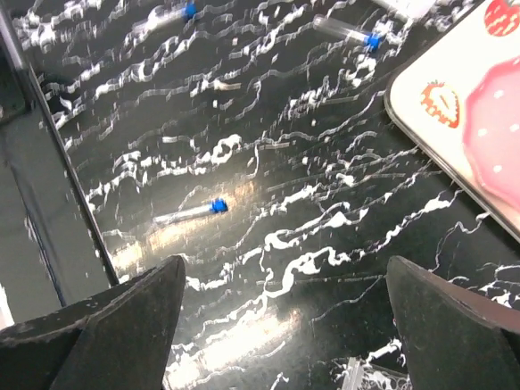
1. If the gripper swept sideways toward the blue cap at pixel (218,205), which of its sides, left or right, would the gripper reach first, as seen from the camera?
right
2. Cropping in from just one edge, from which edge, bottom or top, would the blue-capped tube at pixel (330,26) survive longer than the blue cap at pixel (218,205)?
bottom
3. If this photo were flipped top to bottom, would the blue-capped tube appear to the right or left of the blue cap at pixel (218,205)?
right
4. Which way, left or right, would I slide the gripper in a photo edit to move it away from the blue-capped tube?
left
